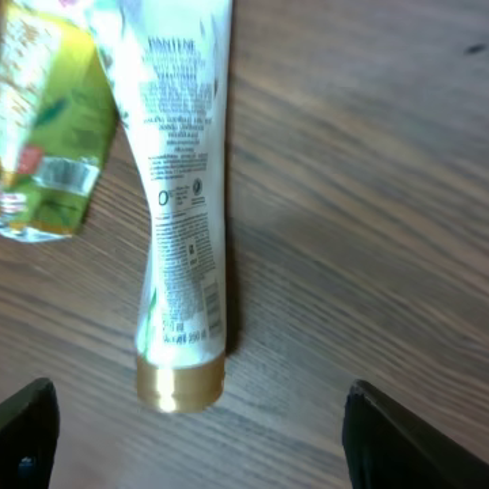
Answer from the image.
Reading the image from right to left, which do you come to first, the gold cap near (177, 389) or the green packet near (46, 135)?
the gold cap

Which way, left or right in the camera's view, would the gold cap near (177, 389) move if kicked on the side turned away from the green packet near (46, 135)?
left

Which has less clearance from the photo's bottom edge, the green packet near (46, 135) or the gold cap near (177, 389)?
the gold cap

